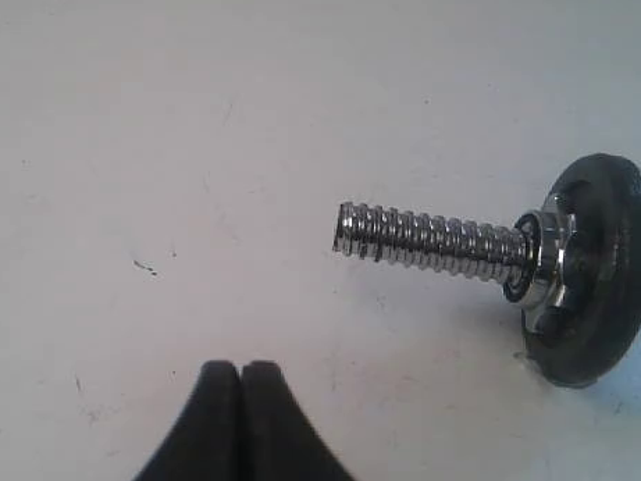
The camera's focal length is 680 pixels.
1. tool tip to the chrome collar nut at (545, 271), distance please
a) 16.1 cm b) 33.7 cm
a)
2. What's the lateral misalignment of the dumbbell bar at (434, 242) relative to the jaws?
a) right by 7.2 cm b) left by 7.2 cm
a)
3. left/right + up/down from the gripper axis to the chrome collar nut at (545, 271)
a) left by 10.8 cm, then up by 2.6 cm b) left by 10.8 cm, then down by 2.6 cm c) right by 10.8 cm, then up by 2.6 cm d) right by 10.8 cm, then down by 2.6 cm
d)
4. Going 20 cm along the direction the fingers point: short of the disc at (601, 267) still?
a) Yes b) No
b)
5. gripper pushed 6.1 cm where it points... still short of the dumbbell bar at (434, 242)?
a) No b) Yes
b)
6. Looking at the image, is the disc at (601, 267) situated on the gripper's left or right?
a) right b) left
a)
